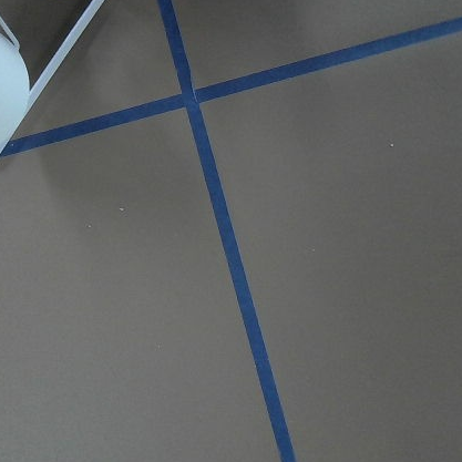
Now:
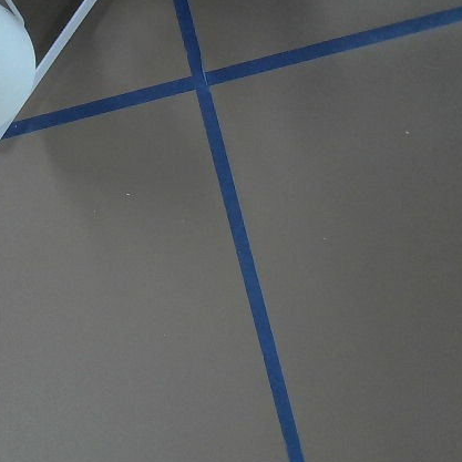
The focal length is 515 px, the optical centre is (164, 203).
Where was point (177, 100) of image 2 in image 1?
[168, 117]
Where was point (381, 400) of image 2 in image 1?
[372, 407]
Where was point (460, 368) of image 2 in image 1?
[448, 374]
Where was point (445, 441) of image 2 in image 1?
[436, 446]
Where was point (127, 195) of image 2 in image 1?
[121, 210]
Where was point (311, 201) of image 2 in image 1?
[300, 213]
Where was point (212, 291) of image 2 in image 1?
[204, 303]
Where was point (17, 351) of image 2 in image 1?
[16, 364]
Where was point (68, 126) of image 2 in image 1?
[62, 144]
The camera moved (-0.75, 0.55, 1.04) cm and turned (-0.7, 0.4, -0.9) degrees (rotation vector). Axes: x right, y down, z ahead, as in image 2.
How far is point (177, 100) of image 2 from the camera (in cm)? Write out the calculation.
Match in image 1: (168, 117)
Lens distortion: small
Without the rotation = (168, 117) rotated by (0.7, -0.4, 0.9) degrees = (166, 111)
Shift in x = 166 - 177 = -11 px
Pixels from centre = 166 - 164 = 2 px
Depth = (focal length * move right - pixels from centre * move ahead) / shift = (515 * (-0.75) - 2 * 1.04) / (-11) = (-386.25 - 2.08) / (-11) = -388.33 / (-11) = 35.3 cm
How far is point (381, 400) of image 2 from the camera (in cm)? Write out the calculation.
Match in image 1: (372, 407)
Lens distortion: small
Without the rotation = (372, 407) rotated by (0.7, -0.4, 0.9) degrees = (364, 402)
Shift in x = 364 - 381 = -17 px
Pixels from centre = 364 - 164 = 200 px
Depth = (focal length * move right - pixels from centre * move ahead) / shift = (515 * (-0.75) - 200 * 1.04) / (-17) = (-386.25 - 208) / (-17) = -594.25 / (-17) = 35.0 cm
